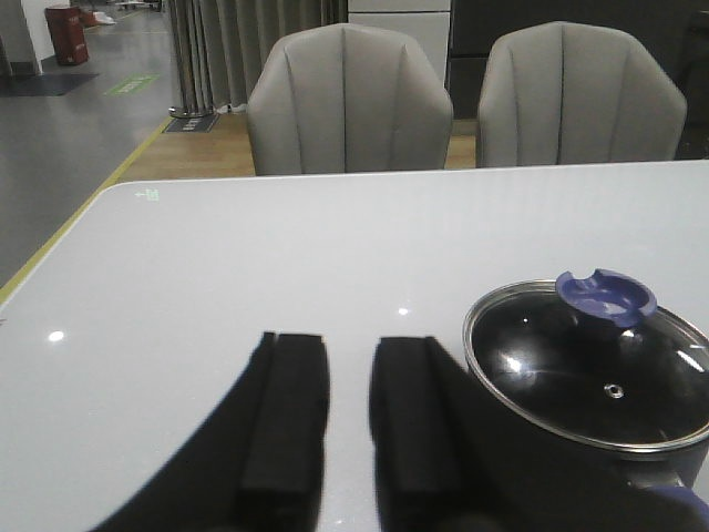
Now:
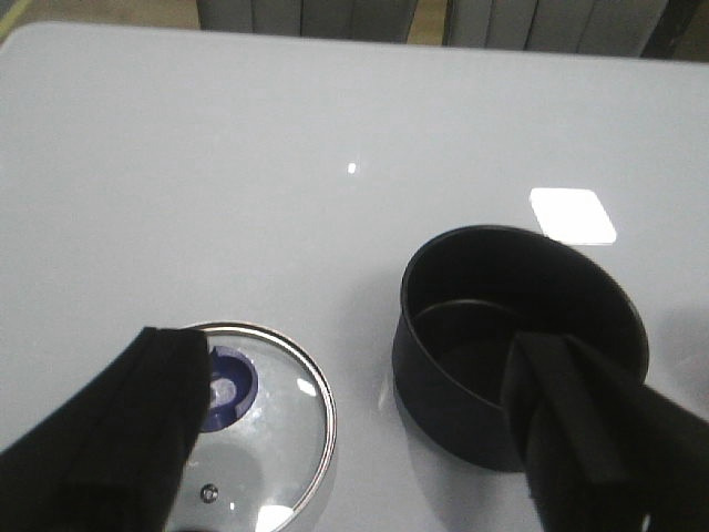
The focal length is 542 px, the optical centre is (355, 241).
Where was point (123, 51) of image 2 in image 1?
[195, 192]
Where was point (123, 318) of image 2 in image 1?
[198, 406]
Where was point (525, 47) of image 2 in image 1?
[557, 162]
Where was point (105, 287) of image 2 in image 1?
[182, 380]
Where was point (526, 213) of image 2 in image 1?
hidden
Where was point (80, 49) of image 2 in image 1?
[158, 193]
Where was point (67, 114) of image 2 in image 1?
[147, 243]
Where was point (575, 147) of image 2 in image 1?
[620, 232]
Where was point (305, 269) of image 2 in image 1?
[367, 354]
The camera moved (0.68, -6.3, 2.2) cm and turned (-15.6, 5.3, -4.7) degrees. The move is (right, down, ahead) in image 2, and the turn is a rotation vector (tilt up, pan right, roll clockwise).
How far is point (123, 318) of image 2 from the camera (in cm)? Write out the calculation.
In image 1: (198, 406)
Lens distortion: small
Corrected for the turn = (198, 406) rotated by (15.6, -5.3, 4.7) degrees = (143, 241)
Disparity in y = 241 - 318 = -77 px
Pixels from centre = 241 - 241 = 0 px
Depth = (focal length * move down - pixels from centre * move ahead) / disparity = (542 * (-6.3) - 0 * 2.2) / (-77) = (-3414.6 - 0) / (-77) = -3414.6 / (-77) = 44.3 cm
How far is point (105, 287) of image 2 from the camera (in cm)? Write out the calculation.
In image 1: (182, 380)
Lens distortion: small
Corrected for the turn = (182, 380) rotated by (15.6, -5.3, 4.7) degrees = (126, 215)
Disparity in y = 215 - 287 = -72 px
Pixels from centre = 215 - 241 = -26 px
Depth = (focal length * move down - pixels from centre * move ahead) / disparity = (542 * (-6.3) - (-26) * 2.2) / (-72) = (-3414.6 - (-57.2)) / (-72) = -3357.4 / (-72) = 46.6 cm
